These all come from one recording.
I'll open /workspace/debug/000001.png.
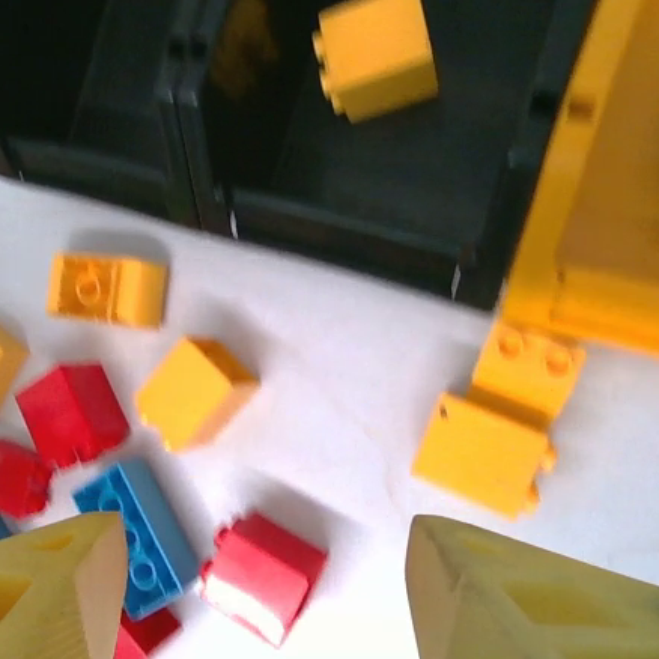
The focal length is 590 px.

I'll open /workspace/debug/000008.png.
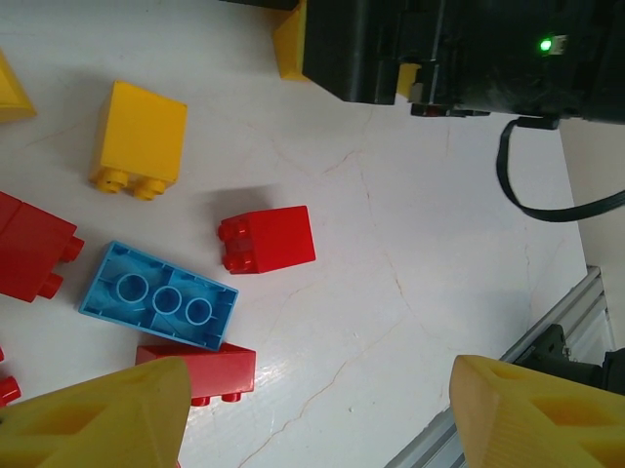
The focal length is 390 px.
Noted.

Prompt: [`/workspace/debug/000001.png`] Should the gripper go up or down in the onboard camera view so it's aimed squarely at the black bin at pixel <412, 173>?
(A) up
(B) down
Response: A

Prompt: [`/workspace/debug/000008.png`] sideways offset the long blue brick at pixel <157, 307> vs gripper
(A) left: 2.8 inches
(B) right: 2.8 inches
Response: A

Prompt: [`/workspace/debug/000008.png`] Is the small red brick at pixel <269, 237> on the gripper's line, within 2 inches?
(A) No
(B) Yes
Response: B

